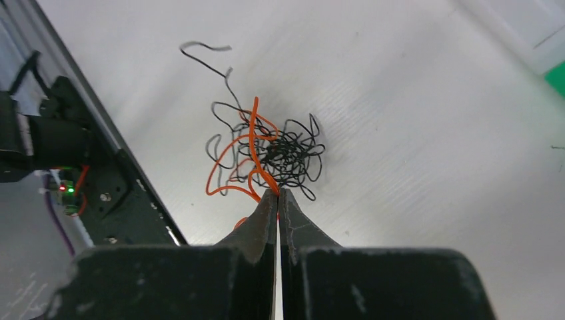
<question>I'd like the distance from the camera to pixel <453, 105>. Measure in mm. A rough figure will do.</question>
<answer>212 millimetres</answer>
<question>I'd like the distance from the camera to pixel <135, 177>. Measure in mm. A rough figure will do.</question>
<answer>334 millimetres</answer>
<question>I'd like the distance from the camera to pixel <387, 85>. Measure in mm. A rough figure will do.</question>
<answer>229 millimetres</answer>
